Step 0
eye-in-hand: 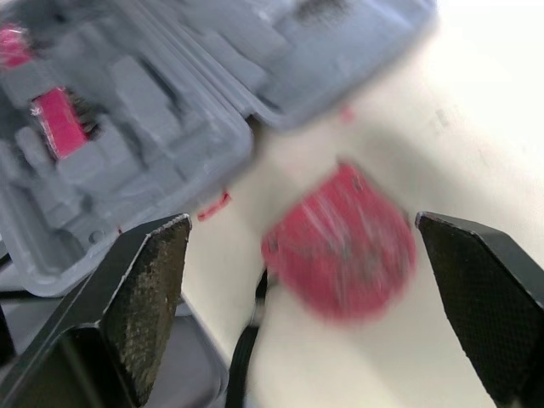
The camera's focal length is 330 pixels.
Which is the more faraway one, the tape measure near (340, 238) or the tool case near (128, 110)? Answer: tool case
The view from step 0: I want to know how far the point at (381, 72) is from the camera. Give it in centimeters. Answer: 19.1
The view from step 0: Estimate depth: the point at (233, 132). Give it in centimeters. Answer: 16.9
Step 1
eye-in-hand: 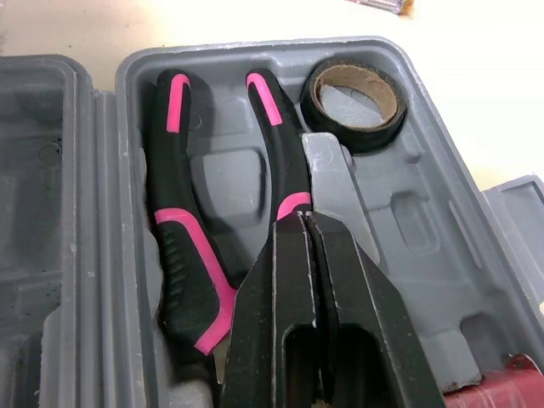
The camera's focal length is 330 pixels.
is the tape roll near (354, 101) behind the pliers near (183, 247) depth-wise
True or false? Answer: true
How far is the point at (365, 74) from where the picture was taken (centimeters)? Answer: 13.4
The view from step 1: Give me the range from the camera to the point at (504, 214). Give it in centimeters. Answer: 11.4
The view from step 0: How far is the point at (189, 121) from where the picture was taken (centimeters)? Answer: 18.1
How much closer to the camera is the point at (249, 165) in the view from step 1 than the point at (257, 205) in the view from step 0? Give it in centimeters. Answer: 4.8
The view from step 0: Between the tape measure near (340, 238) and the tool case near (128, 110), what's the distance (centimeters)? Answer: 13.6
